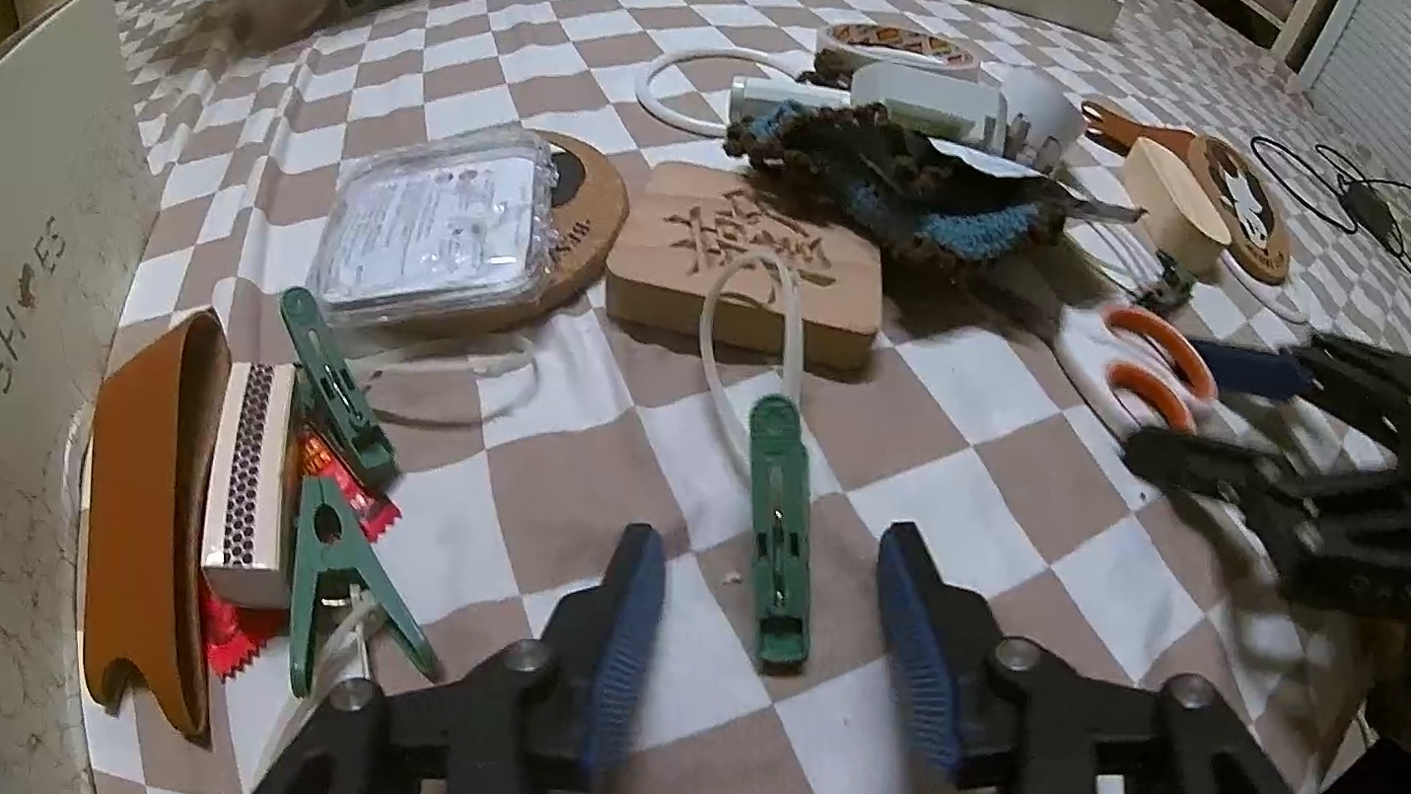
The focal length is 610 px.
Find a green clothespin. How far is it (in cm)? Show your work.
Location: (780, 469)
Endpoints: (777, 394), (782, 669)
Size in the image = sqrt((782 - 777)^2 + (669 - 394)^2) = 275 px
Real size: about 5.8 cm
Depth = focal length * real size / size in the image = 610 * 5.8 / 275 = 12.9 cm
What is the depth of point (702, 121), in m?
0.224
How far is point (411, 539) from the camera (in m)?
0.117
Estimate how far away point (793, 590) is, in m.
0.113
